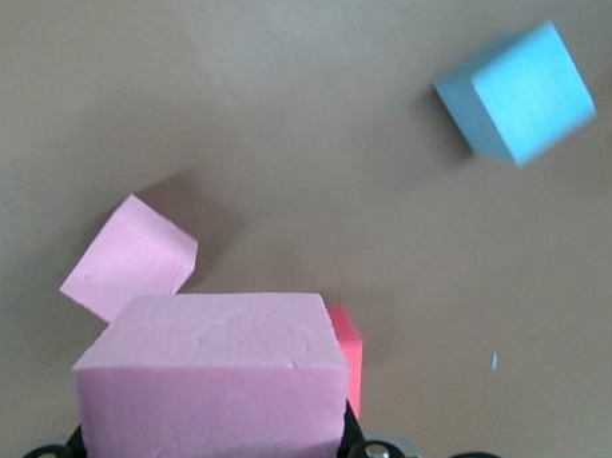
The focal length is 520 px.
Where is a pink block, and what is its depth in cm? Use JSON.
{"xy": [211, 395], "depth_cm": 11.7}
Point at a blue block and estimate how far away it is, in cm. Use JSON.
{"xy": [517, 98], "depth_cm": 31.2}
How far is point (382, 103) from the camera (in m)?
0.36
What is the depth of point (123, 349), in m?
0.12
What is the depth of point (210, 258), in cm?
38.4
